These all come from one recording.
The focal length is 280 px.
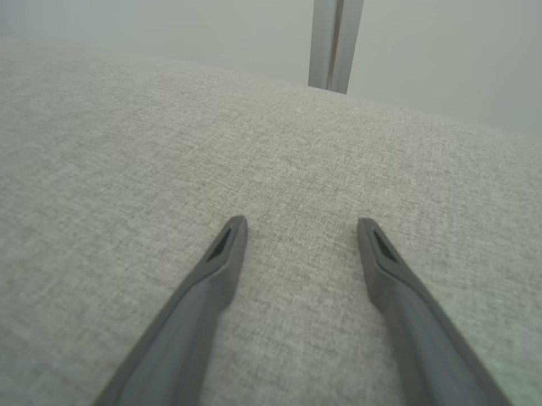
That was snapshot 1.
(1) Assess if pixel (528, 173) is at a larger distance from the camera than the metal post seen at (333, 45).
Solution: no
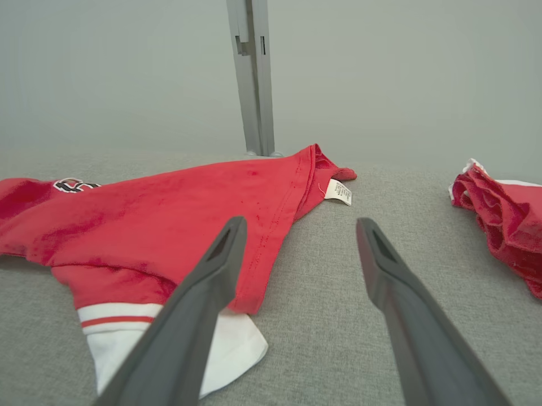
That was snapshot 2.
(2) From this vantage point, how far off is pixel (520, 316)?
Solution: about 7.1 inches
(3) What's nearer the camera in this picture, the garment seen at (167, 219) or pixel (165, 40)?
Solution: the garment seen at (167, 219)
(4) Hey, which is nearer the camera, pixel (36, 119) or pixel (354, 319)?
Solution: pixel (354, 319)
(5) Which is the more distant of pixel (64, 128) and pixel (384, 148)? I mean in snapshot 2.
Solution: pixel (64, 128)
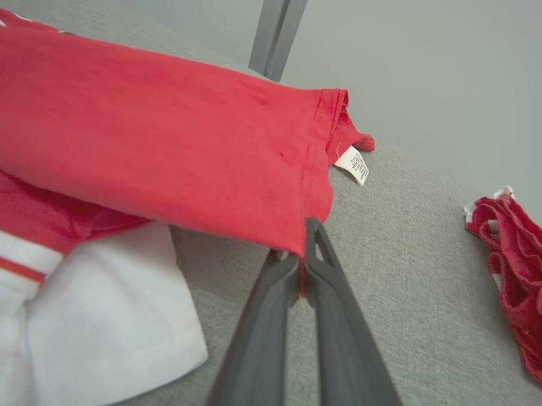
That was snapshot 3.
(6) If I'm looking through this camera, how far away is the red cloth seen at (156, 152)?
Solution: about 5.2 inches
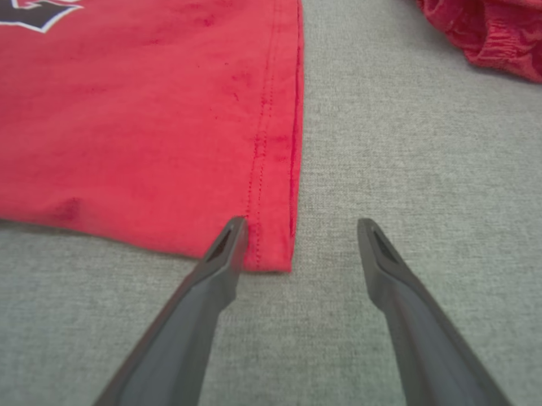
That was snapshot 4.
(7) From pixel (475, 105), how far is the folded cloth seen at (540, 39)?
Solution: about 2.2 inches
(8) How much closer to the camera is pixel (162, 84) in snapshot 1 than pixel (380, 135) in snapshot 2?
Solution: 18.0 inches
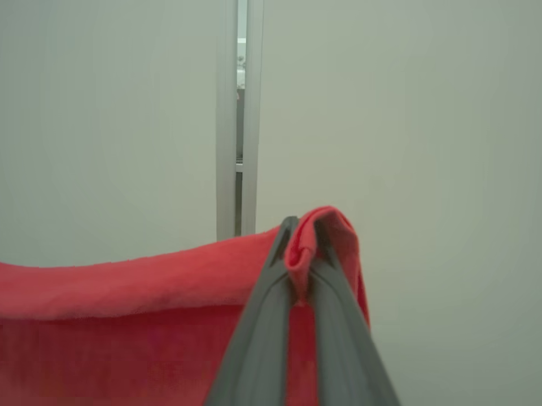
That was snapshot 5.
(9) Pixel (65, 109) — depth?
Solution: about 25.9 inches
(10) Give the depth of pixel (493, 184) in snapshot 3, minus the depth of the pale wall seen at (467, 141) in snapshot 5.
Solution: 5.3 inches
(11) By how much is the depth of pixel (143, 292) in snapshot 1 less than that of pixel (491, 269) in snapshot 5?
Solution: 16.3 inches
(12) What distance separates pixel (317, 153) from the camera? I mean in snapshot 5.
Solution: about 21.0 inches
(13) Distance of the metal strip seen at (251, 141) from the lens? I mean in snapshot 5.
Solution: about 22.1 inches
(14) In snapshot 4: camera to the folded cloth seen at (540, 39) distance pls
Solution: about 5.7 inches
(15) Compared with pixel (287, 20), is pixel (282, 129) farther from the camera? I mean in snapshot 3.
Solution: no
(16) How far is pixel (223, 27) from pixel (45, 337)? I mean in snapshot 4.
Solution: about 7.5 inches
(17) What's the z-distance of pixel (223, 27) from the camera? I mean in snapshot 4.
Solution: about 7.3 inches
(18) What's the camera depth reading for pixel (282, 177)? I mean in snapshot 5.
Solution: about 22.0 inches
